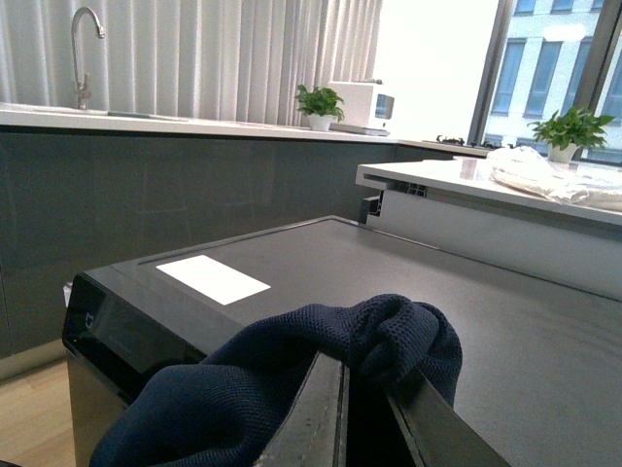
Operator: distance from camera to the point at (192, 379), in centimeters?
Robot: 10.4
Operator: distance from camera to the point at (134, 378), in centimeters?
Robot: 38.2
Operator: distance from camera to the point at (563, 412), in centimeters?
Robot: 32.3
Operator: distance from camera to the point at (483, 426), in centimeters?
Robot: 29.5
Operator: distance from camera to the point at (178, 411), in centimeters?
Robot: 10.1
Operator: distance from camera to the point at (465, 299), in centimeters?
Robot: 52.4
